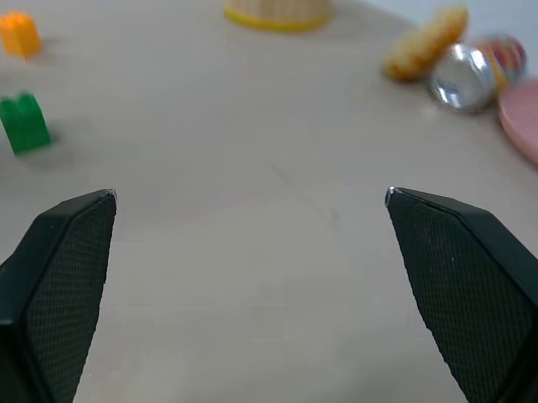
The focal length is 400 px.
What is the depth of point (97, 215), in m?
0.086
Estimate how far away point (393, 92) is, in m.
0.426
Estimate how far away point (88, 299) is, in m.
0.079
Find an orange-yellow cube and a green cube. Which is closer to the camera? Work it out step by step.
Orange-yellow cube: at (20, 33), depth ≈ 45.3 cm
Green cube: at (24, 123), depth ≈ 31.5 cm
Depths: 31.5 < 45.3
Closer to the camera: green cube
